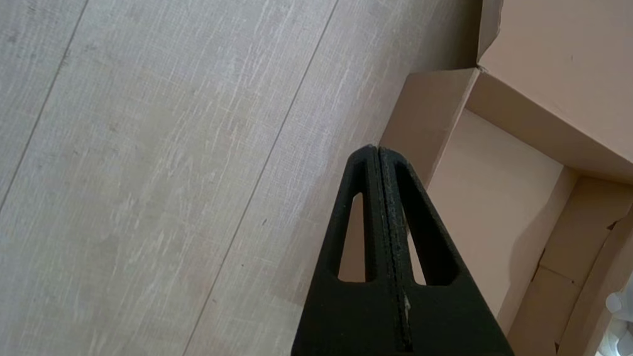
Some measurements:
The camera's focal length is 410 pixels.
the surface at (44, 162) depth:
39.9 cm.
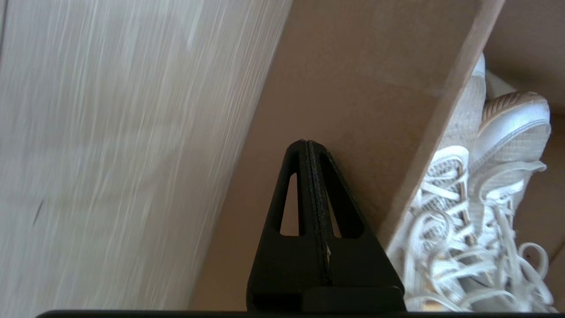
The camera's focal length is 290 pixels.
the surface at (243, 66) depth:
22.0 cm.
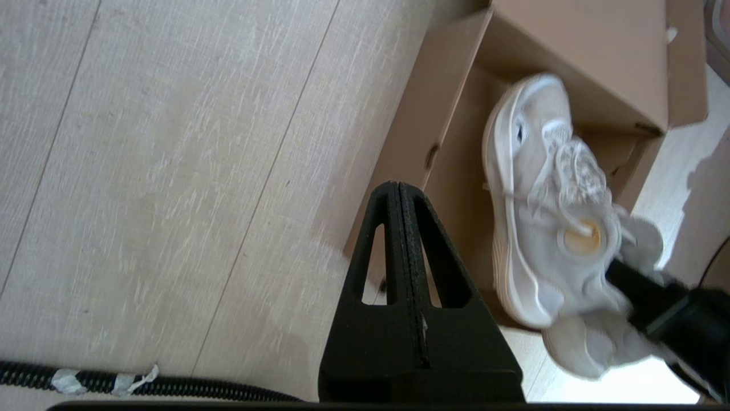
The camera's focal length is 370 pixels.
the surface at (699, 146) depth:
75.9 cm.
